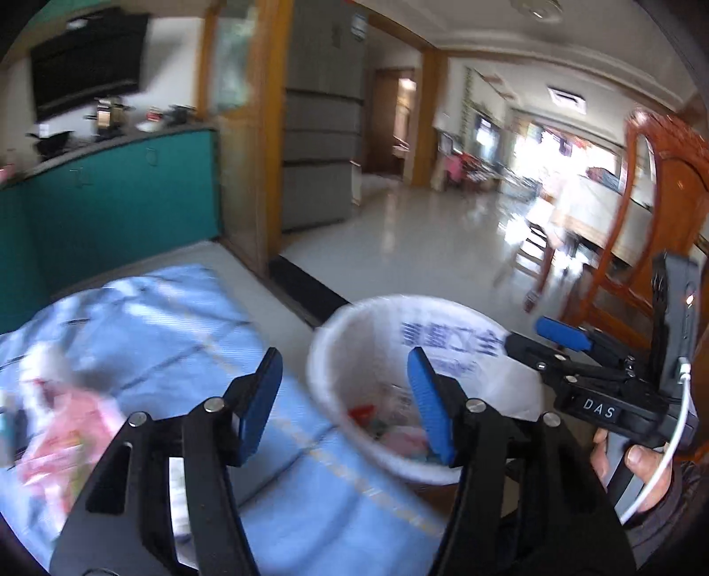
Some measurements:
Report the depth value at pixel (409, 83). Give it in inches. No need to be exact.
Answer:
Roughly 146 in.
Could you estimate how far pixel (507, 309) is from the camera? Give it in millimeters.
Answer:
Estimated at 1270 mm.
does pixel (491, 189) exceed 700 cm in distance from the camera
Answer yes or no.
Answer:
no
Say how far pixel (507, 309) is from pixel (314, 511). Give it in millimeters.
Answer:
Around 1448 mm, point to point.
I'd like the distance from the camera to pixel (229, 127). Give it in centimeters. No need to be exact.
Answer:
About 118 cm from the camera.
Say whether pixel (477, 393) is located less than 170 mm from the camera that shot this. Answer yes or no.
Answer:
no
